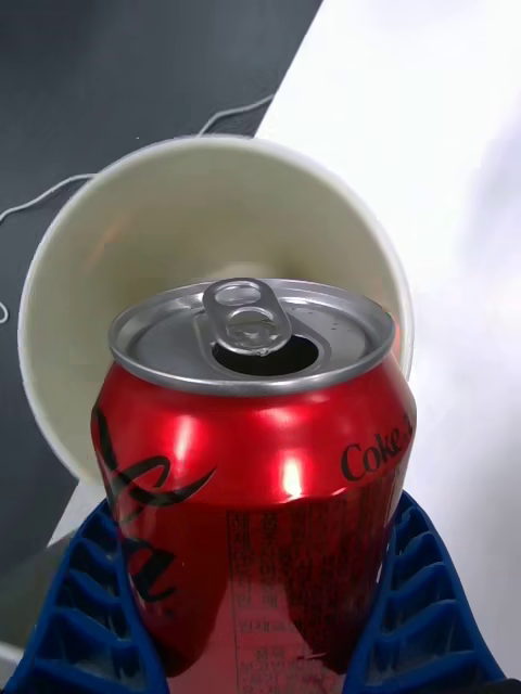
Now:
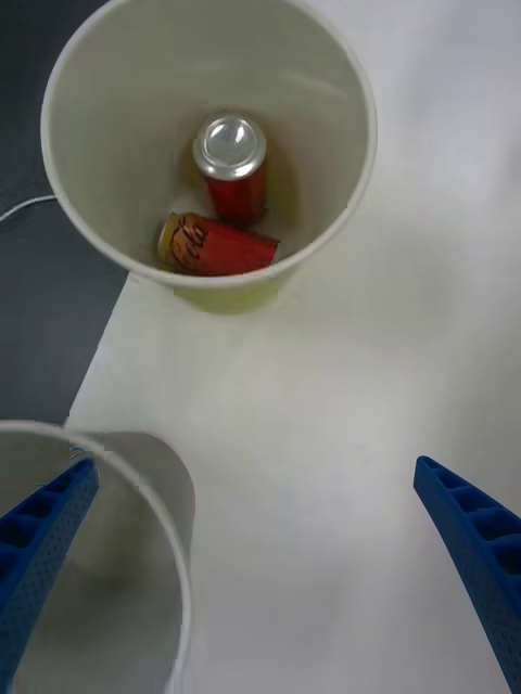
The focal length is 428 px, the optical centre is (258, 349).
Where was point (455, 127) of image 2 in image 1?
out of view
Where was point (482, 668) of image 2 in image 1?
out of view
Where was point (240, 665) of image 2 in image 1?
out of view
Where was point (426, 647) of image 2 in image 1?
out of view
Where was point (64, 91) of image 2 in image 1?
[47, 283]
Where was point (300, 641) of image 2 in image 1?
out of view
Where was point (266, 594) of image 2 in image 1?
out of view
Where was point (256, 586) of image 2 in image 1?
out of view
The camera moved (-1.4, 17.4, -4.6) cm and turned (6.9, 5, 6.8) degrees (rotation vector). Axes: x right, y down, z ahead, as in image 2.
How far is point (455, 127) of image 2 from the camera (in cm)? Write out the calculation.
Same point in image 1: out of view, so can't triangulate
Depth: about 52.3 cm
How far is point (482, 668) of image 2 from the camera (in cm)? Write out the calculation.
Same point in image 1: out of view, so can't triangulate
Depth: about 44.3 cm
